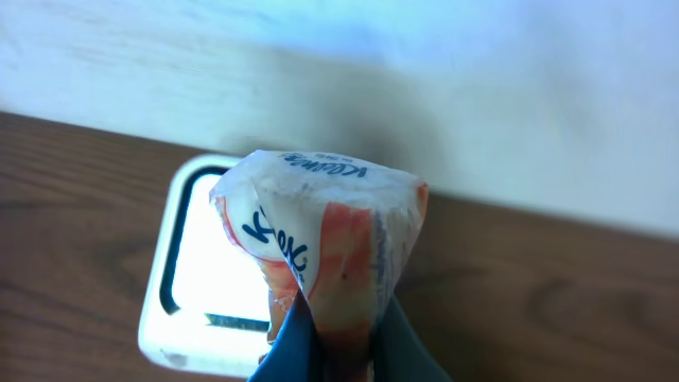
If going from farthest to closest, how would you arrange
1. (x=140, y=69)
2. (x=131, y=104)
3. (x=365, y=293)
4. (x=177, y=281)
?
1. (x=131, y=104)
2. (x=140, y=69)
3. (x=177, y=281)
4. (x=365, y=293)

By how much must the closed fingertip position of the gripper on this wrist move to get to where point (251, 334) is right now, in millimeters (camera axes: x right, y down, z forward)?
(-45, 42, 87)

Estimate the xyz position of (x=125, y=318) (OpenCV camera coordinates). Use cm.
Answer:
(-14.4, 8.8, 23.3)

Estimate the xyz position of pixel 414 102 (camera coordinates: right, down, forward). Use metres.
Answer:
(0.047, -0.053, 0.209)

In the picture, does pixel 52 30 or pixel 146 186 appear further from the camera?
pixel 146 186

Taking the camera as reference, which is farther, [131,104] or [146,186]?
[146,186]

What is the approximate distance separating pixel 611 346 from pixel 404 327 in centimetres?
31.4

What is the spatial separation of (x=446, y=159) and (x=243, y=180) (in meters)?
0.196

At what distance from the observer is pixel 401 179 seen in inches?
3.50

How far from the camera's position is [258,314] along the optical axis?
18.6 centimetres

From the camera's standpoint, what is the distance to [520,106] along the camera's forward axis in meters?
0.201

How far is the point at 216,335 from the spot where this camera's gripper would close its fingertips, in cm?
11.3

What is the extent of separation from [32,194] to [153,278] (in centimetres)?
16.4

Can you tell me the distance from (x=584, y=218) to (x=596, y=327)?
3.65 inches

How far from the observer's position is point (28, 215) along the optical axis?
0.837 feet

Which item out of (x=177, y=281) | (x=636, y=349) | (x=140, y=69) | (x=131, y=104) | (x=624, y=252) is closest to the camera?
(x=177, y=281)

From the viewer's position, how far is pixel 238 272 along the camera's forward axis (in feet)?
0.614

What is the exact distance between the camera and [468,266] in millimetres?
292

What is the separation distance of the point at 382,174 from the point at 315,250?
3.1cm

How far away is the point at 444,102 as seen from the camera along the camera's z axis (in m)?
0.206

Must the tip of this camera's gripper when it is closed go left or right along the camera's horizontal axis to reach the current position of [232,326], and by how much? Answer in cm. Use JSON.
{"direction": "left", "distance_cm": 5.5}

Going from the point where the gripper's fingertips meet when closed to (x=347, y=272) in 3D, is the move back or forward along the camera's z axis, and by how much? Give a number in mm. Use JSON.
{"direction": "back", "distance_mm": 25}

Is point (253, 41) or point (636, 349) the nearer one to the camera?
point (253, 41)

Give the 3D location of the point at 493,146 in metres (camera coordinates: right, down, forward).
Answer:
(0.108, -0.029, 0.236)

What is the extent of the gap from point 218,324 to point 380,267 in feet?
0.469

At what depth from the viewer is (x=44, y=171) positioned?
273 millimetres

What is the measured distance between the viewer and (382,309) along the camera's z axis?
0.074 metres
